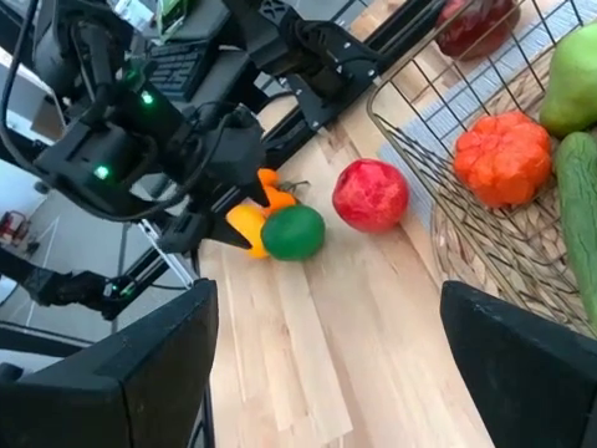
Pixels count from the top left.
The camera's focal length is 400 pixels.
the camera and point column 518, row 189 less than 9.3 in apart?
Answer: no
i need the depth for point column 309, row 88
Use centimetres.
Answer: 66.2 cm or so.
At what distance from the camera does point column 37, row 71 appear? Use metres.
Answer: I'd say 0.344 m.
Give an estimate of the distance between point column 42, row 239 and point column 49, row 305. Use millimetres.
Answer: Just about 5078 mm.
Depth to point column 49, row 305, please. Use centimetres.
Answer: Close to 72.7 cm.
